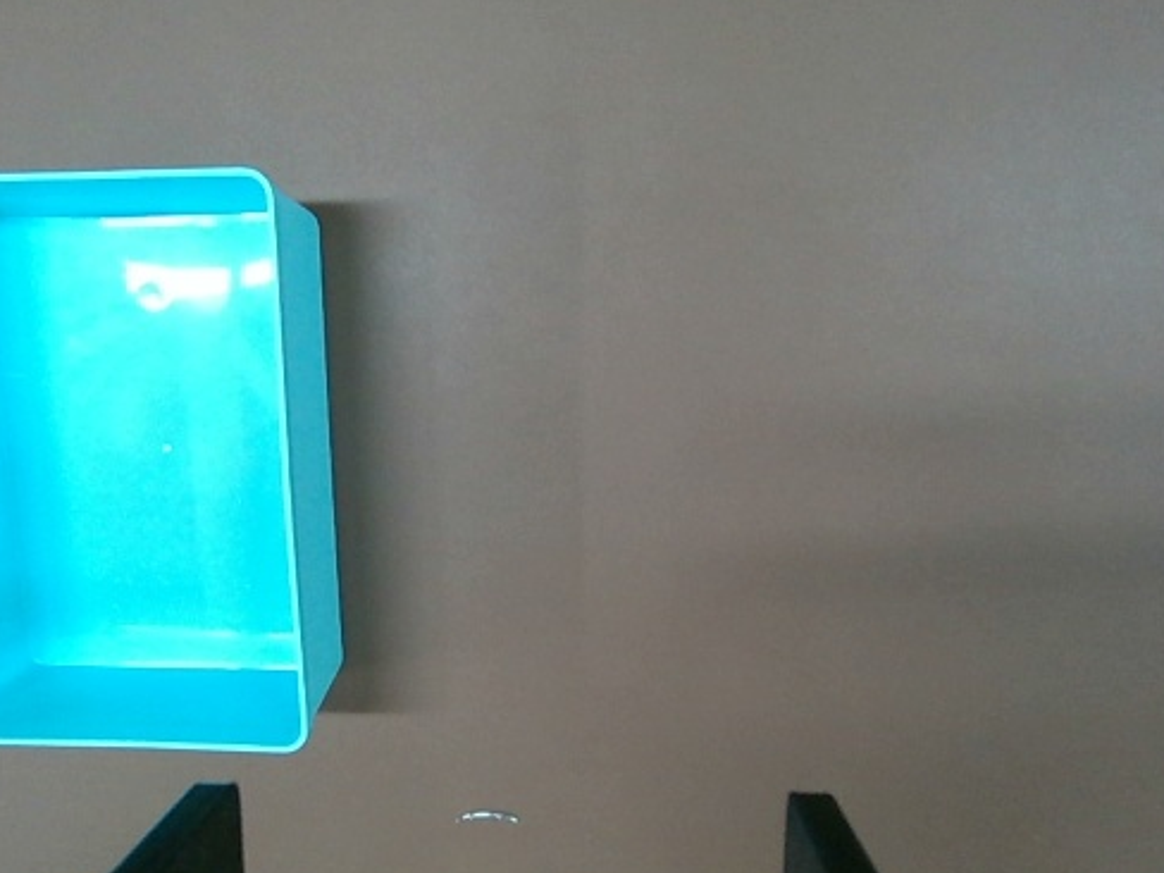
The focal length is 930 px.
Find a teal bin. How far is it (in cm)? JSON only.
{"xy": [91, 351], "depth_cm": 59.5}
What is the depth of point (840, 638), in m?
0.605
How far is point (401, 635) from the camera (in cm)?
62.0
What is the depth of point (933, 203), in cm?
55.2
